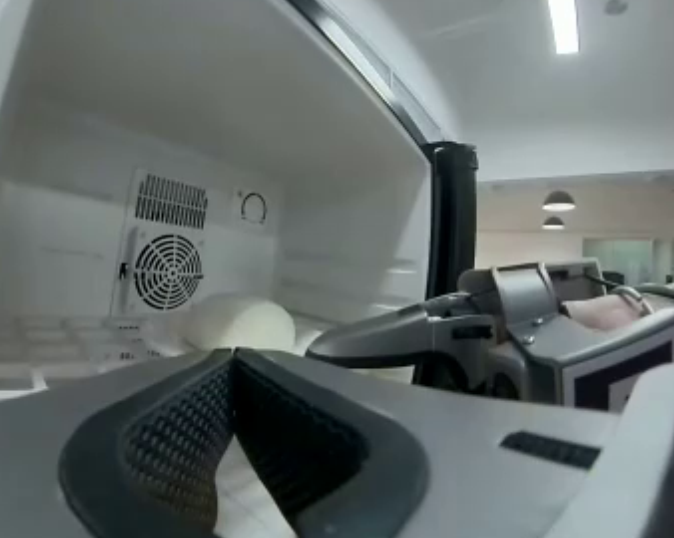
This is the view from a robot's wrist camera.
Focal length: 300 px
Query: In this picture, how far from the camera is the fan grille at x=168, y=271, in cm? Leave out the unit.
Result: 26.8
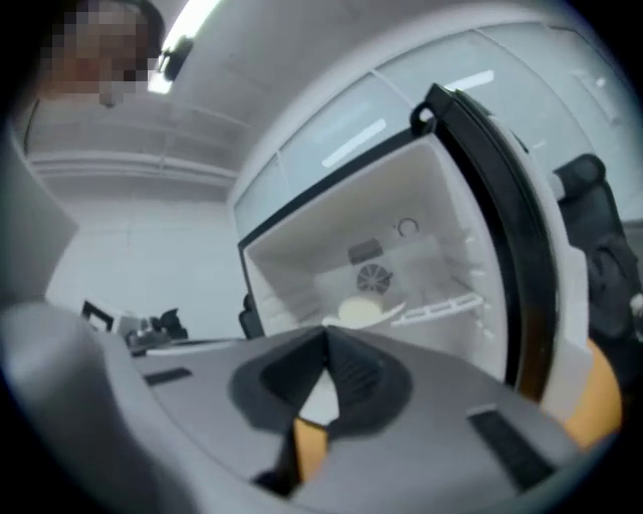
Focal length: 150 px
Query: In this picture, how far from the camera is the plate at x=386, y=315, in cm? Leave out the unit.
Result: 20.5
